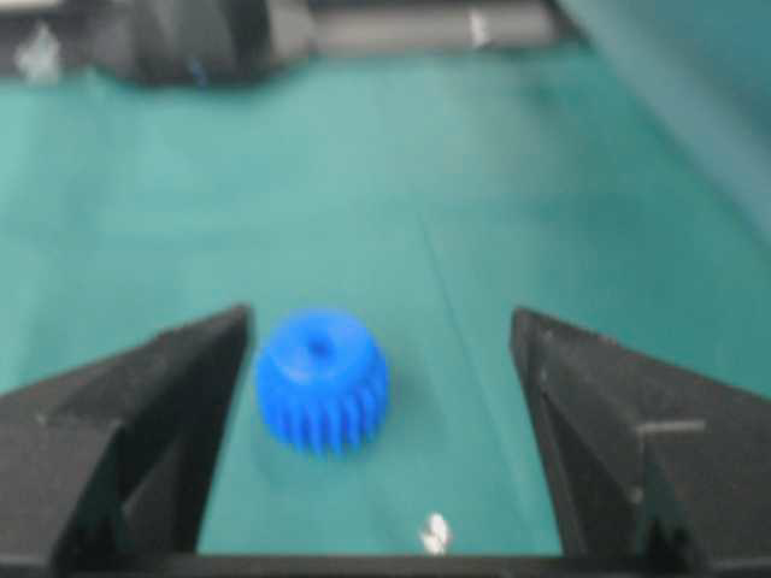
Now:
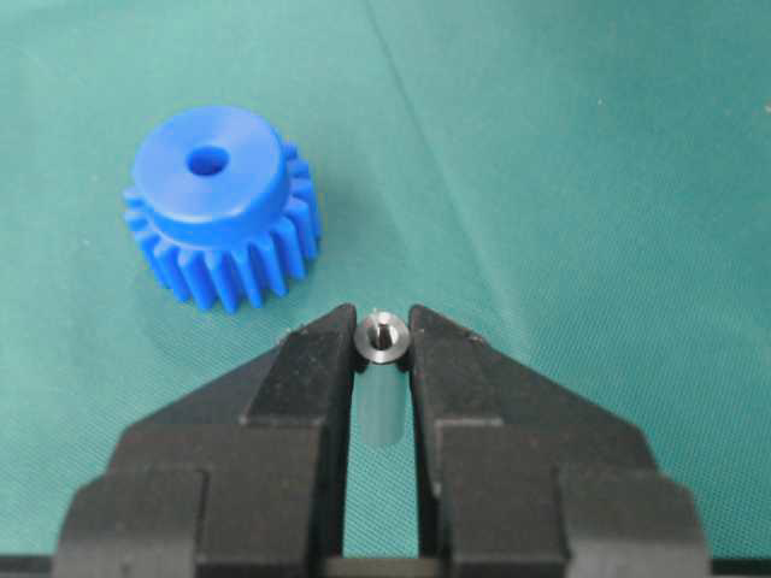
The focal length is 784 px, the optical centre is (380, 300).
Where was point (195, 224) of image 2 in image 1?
[310, 385]
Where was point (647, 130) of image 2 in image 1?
hidden
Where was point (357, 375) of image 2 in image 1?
moved
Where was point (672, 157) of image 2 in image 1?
hidden
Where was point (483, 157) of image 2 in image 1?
[509, 373]
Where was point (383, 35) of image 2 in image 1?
[444, 281]
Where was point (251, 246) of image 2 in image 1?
[340, 404]
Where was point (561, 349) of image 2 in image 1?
hidden
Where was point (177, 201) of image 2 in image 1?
[300, 369]
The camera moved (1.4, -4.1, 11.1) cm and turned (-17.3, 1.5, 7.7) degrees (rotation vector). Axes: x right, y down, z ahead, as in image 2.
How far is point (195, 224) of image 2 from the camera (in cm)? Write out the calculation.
In image 1: (310, 385)
Lens distortion: small
Corrected for the turn = (310, 385) rotated by (17.3, -1.5, -7.7) degrees = (284, 157)
Disparity in x = 284 − 195 = 89 px
Pixels from centre = 284 − 380 = -96 px
Depth = (focal length × move right − pixels from centre × move ahead) / disparity = (784 × 1.4 − (-96) × 11.1) / 89 = (1097.6 − (-1065.6)) / 89 = 2163.2 / 89 = 24.3 cm
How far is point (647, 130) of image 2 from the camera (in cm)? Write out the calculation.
In image 1: hidden, so can't triangulate
Depth by eye ≈ 31.0 cm
